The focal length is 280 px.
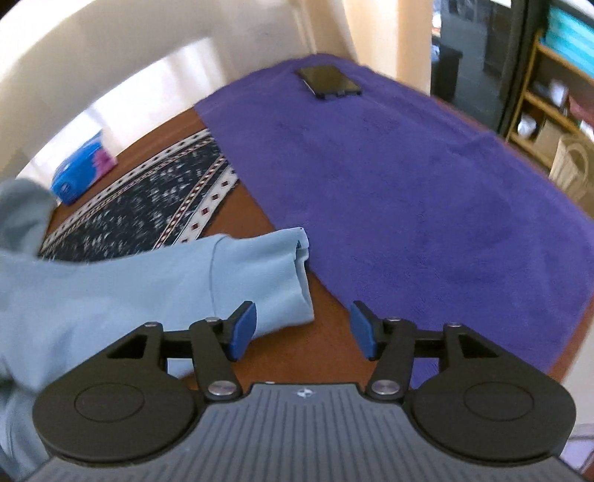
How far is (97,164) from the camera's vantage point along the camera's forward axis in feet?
1.218

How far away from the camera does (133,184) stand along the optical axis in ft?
1.134

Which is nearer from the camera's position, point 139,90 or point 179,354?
point 179,354

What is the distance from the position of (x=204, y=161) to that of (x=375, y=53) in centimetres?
44.0

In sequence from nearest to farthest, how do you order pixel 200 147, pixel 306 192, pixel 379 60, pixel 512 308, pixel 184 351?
pixel 184 351 < pixel 512 308 < pixel 306 192 < pixel 200 147 < pixel 379 60

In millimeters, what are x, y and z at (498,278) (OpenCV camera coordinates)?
(167, 30, 184)

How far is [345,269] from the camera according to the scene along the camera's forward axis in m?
0.218

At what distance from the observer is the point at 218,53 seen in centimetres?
42.2

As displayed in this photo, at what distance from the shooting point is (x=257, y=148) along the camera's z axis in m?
0.317

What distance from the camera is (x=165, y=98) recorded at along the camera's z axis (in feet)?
1.414

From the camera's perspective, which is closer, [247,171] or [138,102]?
[247,171]

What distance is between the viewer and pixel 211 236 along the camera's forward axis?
0.851ft

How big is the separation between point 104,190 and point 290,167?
1.013 ft

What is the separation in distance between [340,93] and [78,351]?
1.496ft

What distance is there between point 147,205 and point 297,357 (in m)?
0.257

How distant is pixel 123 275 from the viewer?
0.801 ft

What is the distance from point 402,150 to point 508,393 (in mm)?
276

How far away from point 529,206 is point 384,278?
18.3cm

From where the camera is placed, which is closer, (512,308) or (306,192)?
(512,308)

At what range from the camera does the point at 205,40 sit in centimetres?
38.9

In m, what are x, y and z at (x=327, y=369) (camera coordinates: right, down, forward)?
(0.021, 0.091, 0.180)

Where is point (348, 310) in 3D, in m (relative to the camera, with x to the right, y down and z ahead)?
(0.038, 0.051, 0.197)

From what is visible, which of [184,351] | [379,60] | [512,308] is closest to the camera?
[184,351]
